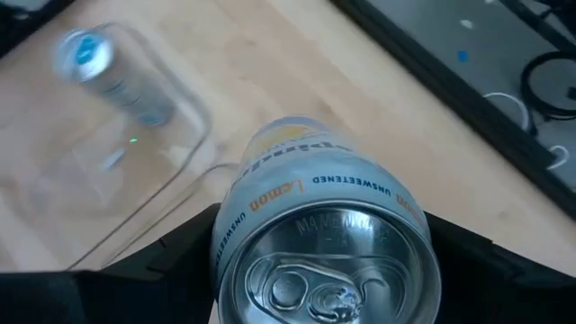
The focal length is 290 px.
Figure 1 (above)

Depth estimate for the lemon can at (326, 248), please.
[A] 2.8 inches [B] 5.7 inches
[A]
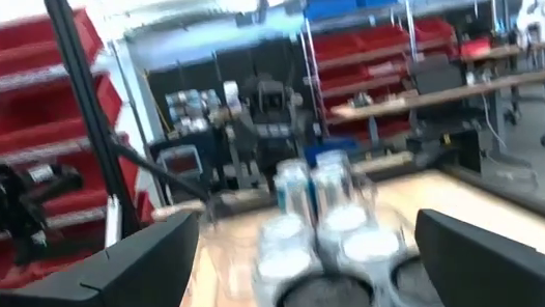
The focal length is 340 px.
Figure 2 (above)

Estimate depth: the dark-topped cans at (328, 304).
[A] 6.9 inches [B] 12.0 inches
[A]
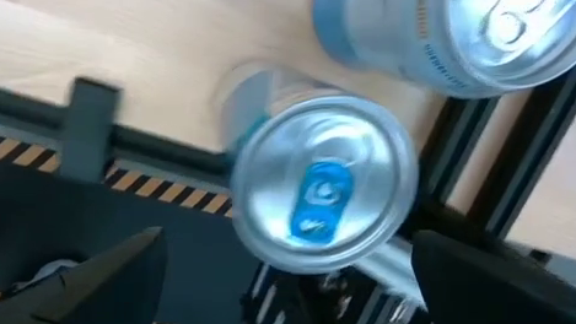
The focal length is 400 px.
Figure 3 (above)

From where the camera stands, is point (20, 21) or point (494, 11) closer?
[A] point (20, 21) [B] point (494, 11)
[B]
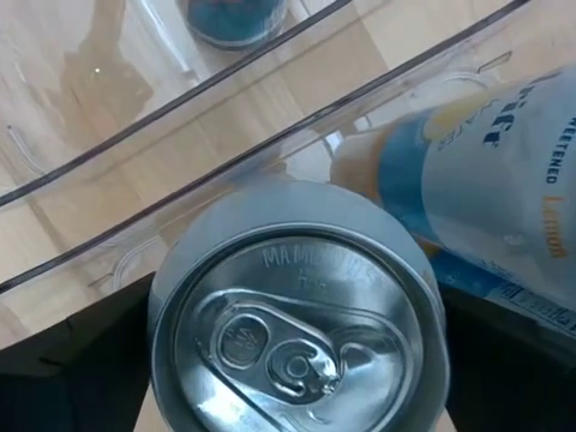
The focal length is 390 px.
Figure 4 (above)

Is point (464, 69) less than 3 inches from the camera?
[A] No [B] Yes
[A]
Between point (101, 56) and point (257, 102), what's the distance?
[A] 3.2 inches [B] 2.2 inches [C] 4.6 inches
[A]
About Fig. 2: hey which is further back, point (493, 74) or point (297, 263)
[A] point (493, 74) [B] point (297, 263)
[A]
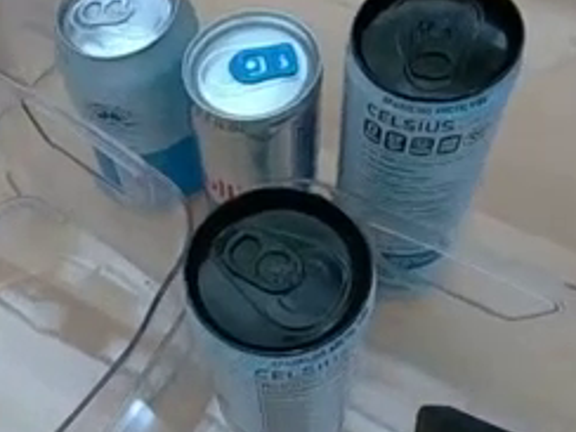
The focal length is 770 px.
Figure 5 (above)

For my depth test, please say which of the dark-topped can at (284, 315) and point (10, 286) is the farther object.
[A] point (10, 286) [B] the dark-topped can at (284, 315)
[A]
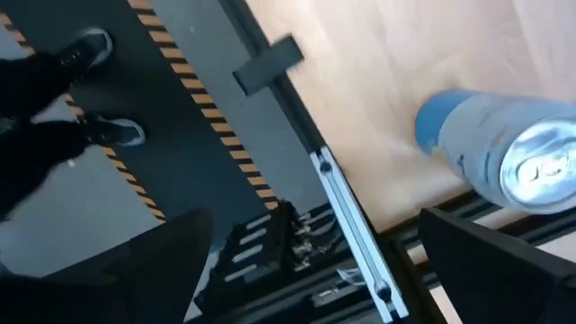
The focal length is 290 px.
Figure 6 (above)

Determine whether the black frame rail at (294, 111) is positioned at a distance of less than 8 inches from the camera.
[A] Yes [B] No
[B]
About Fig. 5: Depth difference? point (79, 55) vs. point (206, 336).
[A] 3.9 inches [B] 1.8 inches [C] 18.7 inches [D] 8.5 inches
[A]
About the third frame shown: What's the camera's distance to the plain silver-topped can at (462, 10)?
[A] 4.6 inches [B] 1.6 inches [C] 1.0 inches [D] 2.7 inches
[A]
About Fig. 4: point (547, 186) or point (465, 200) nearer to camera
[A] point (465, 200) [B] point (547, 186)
[B]
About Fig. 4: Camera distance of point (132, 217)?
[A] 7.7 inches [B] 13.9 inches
[A]
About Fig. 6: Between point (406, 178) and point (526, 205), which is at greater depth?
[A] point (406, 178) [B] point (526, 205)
[A]
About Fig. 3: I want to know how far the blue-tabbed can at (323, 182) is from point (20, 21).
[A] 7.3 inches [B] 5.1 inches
[A]
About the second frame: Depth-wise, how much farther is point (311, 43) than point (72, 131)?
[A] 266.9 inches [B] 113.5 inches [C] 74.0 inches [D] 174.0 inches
[C]
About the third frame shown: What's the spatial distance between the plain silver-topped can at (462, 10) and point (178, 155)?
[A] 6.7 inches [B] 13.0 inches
[A]
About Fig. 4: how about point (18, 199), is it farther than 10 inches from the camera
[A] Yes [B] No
[B]
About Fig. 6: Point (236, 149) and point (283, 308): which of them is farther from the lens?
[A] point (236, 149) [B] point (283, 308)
[A]
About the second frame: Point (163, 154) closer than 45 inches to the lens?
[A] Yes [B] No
[B]
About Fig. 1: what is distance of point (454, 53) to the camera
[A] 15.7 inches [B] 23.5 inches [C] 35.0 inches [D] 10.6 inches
[A]
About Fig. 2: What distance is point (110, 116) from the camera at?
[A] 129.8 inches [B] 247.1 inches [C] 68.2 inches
[C]
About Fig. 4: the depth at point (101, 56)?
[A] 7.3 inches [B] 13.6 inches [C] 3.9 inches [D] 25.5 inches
[A]
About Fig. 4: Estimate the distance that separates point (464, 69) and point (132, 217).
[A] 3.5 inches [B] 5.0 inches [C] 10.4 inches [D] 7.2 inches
[D]
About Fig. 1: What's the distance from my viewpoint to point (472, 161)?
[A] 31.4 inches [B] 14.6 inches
[B]
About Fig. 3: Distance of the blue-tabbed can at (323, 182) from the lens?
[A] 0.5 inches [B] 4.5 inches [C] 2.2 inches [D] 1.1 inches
[B]
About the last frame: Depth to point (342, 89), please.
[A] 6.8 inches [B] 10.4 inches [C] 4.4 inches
[B]
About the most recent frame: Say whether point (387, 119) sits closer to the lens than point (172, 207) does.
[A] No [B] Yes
[B]
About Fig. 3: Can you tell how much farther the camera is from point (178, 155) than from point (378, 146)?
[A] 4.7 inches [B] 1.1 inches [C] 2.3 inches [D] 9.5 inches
[A]
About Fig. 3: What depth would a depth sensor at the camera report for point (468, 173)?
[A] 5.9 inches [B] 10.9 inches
[B]
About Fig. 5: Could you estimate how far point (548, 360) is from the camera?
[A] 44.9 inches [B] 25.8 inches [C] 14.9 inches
[C]
